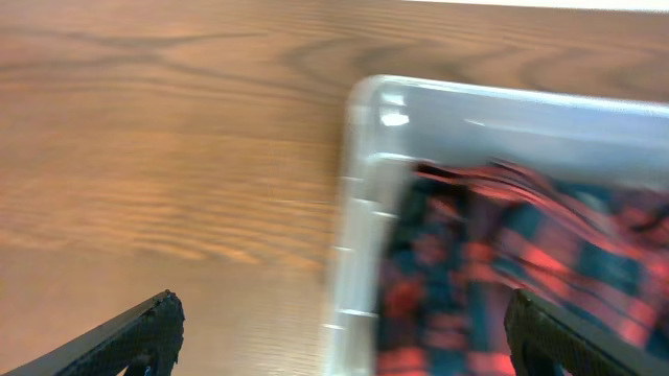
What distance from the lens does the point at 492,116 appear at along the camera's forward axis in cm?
27.0

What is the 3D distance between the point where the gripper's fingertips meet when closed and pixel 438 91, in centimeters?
21.3

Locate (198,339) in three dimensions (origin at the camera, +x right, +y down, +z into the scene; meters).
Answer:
(-0.142, 0.154, 0.344)

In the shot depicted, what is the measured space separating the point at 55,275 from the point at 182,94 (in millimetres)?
245

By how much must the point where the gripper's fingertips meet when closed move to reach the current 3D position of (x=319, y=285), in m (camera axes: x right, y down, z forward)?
(-0.018, 0.068, 0.261)

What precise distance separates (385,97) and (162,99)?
294 mm

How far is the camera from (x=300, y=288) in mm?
355

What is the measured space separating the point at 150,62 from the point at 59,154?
0.155m

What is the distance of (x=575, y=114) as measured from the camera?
0.838ft

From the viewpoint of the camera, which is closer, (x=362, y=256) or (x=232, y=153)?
(x=362, y=256)

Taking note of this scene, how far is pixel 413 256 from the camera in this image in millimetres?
317

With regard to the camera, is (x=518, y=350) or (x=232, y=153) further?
(x=232, y=153)

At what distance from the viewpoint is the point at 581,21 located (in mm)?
431

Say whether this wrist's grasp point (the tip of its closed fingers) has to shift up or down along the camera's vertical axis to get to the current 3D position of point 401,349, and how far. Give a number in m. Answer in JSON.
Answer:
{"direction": "down", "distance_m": 0.107}

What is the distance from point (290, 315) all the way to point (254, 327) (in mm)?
38

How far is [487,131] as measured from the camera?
290 mm

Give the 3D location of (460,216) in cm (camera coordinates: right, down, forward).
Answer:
(11.0, 2.5, 30.1)

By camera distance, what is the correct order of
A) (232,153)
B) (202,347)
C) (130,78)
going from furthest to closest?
(130,78)
(232,153)
(202,347)

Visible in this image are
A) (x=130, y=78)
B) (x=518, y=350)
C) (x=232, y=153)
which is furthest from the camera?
(x=130, y=78)

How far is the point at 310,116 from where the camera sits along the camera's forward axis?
1.331 ft

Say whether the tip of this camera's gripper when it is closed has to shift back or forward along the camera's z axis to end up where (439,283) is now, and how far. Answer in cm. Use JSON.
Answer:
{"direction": "forward", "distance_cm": 20.5}

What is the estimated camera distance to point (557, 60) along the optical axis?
41.8 cm

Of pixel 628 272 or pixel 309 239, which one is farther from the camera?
pixel 309 239

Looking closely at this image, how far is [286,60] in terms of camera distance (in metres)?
0.426

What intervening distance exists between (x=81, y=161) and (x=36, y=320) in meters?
0.177

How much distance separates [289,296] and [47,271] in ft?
0.872

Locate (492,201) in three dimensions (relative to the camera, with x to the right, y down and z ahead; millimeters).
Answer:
(133, 10, 288)
